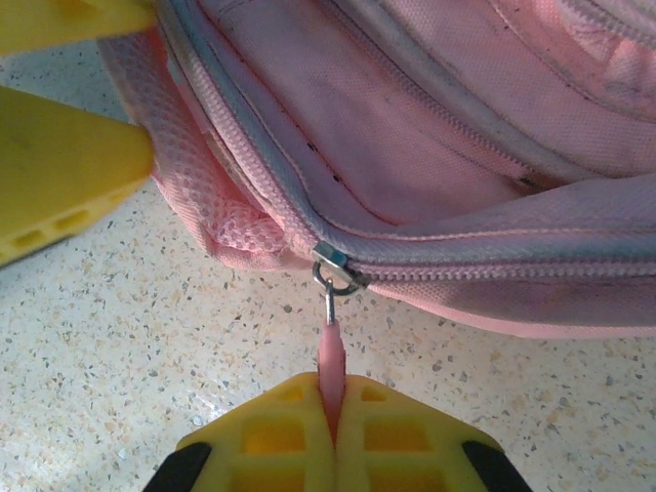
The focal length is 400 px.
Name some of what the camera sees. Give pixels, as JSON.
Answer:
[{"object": "metal slider", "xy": [333, 273]}]

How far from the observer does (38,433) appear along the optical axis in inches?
7.55

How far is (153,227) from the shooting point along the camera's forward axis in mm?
191

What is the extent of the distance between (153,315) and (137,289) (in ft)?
0.050

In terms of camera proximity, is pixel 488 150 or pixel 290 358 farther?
pixel 290 358

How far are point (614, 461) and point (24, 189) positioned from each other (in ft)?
0.634

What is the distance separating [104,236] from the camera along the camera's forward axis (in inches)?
7.82

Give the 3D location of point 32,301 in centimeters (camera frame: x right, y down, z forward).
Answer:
(-15.3, 2.7, 20.5)

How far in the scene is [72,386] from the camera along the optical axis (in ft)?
0.624

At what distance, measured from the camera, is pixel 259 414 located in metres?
0.073

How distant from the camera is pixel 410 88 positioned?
0.451 ft

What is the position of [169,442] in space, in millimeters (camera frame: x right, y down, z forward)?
(-69, 83, 172)

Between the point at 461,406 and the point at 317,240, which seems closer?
the point at 317,240

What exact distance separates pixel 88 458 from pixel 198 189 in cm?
15.0

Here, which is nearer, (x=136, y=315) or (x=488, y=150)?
(x=488, y=150)

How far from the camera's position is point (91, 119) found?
11.4 centimetres

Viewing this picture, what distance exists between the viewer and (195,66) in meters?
0.116
